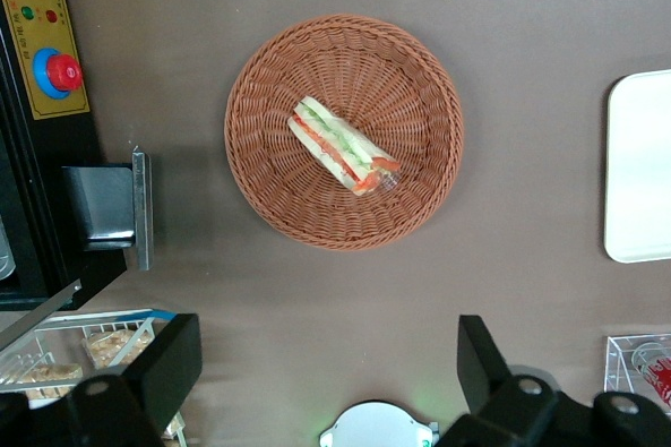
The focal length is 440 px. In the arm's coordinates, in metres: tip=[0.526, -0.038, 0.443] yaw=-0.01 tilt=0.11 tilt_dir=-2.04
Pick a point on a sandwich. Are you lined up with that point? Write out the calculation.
Sandwich: at (343, 145)
Spot straight below the gripper: (366, 149)
Error right in the picture ≈ -0.027 m
Error up in the picture ≈ 0.003 m
Picture right, in the arm's axes = (cos(yaw), sin(yaw)) = (cos(-0.01), sin(-0.01)) = (1.000, -0.010)
Picture up, in the arm's axes = (-sin(yaw), cos(yaw)) = (0.010, 1.000)
Move = error right × picture right + error up × picture up = -0.027 × (1.000, -0.010) + 0.003 × (0.010, 1.000) = (-0.027, 0.003) m
Target = tip + move = (0.526, -0.038) + (-0.027, 0.003) = (0.499, -0.035) m
Length of the move = √((-0.027)² + 0.003²) = 0.027 m
Lined up (within 0.02 m)? 0.027 ≥ 0.02, so no
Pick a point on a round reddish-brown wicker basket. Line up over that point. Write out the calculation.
Round reddish-brown wicker basket: at (272, 205)
Spot straight below the gripper: (366, 149)
Error right in the picture ≈ -0.129 m
Error up in the picture ≈ -0.088 m
Picture right, in the arm's axes = (cos(yaw), sin(yaw)) = (cos(-0.01), sin(-0.01)) = (1.000, -0.010)
Picture up, in the arm's axes = (-sin(yaw), cos(yaw)) = (0.010, 1.000)
Move = error right × picture right + error up × picture up = -0.129 × (1.000, -0.010) + (-0.088) × (0.010, 1.000) = (-0.130, -0.087) m
Target = tip + move = (0.526, -0.038) + (-0.130, -0.087) = (0.396, -0.125) m
Length of the move = √((-0.130)² + (-0.087)²) = 0.156 m
Already lined up (within 0.02 m)? 0.156 ≥ 0.02, so no
